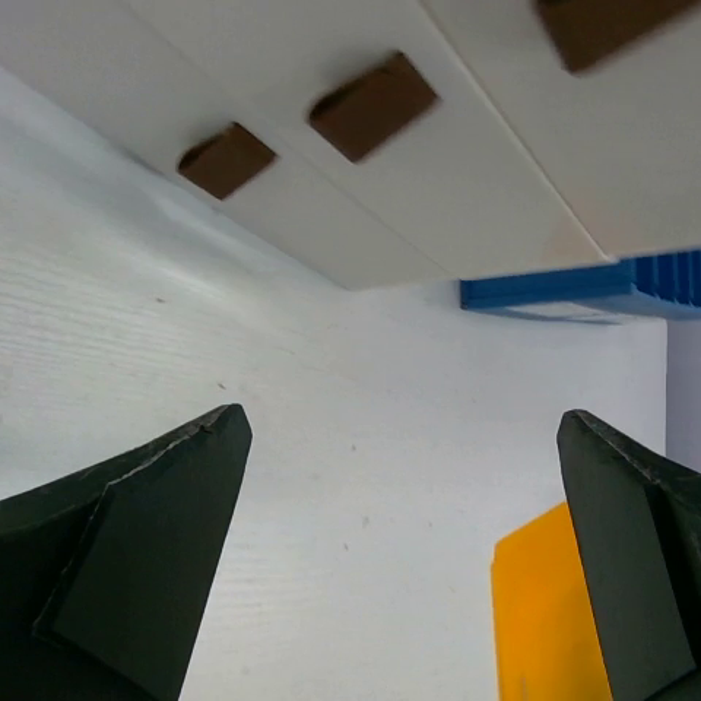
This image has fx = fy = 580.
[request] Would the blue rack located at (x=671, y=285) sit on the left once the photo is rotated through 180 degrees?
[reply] yes
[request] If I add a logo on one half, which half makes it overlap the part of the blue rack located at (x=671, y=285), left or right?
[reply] right
